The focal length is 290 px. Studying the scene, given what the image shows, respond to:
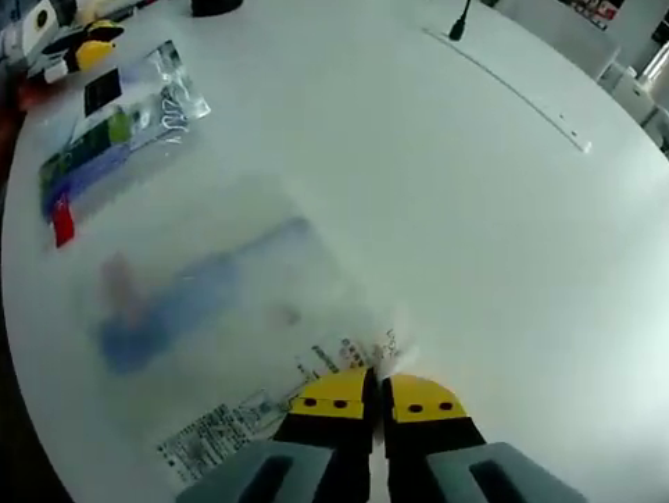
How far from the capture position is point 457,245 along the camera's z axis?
6.34 inches

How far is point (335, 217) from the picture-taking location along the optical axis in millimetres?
161

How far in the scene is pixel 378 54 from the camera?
0.26 m

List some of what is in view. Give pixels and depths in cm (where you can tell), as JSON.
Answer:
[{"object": "white table", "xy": [483, 206], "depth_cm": 17.8}, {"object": "microphone", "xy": [462, 18], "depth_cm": 29.5}, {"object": "clear sheet packet", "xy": [206, 289]}]

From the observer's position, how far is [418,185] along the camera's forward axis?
0.585 feet

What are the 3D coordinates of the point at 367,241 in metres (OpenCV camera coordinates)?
(0.017, -0.006, 0.156)

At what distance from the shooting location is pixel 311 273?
5.72 inches

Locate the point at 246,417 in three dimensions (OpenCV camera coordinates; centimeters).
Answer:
(-4.2, 7.2, 11.1)

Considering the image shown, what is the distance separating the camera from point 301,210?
16.1 cm

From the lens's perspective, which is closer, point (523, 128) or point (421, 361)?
point (421, 361)

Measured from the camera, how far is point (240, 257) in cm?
14.5

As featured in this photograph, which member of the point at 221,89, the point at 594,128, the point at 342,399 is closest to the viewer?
the point at 342,399

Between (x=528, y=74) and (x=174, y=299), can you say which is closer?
(x=174, y=299)

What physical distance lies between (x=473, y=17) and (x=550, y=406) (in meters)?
0.72

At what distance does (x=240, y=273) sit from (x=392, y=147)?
0.13m

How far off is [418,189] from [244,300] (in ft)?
0.40

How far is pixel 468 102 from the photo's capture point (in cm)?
23.9

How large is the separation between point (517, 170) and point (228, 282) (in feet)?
0.74
